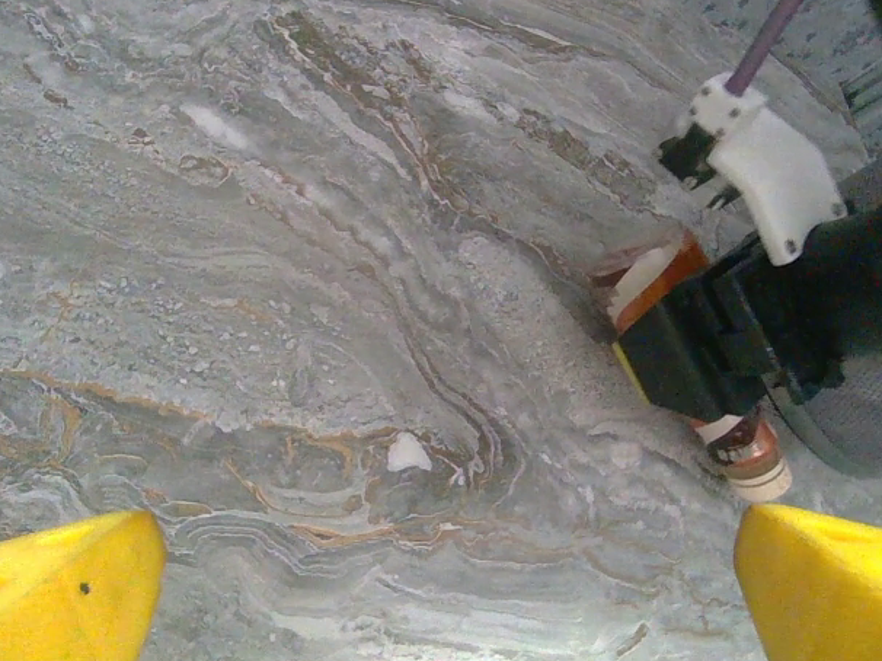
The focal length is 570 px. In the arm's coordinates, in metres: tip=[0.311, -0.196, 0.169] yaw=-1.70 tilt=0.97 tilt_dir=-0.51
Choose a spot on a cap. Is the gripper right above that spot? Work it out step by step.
Cap: at (764, 485)
Where the gripper would land: (256, 564)
Offset right in the picture ≈ 0.262 m
Offset up in the picture ≈ 0.042 m
Picture right, in the arm's axes = (cos(yaw), sin(yaw)) = (cos(-1.70), sin(-1.70)) = (-0.129, -0.992)
Picture up, in the arm's axes = (-sin(yaw), cos(yaw)) = (0.992, -0.129)
Move = offset right · picture right + offset up · picture up = 0.262 · (-0.129, -0.992) + 0.042 · (0.992, -0.129) = (0.008, -0.265) m
Goal = tip + move = (0.311, -0.196) + (0.008, -0.265) = (0.319, -0.461) m
Length of the move = √(0.008² + (-0.265)²) = 0.265 m
Lined up (within 0.02 m)? 0.265 ≥ 0.02, so no
